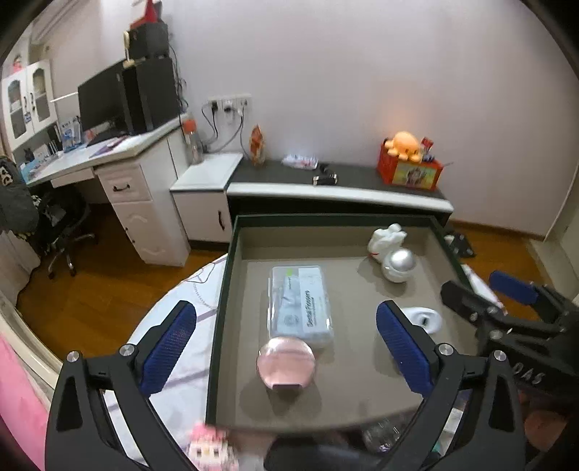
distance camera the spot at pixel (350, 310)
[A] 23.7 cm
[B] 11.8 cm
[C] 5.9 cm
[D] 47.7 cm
A
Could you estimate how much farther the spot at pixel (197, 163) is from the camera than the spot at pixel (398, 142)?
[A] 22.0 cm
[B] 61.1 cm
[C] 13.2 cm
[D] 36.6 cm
A
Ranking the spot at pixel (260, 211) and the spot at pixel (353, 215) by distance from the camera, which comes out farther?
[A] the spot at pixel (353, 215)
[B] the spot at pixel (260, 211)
B
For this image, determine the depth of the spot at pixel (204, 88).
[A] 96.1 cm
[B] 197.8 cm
A
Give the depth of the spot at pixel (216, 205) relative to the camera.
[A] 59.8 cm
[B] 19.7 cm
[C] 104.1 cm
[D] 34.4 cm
C
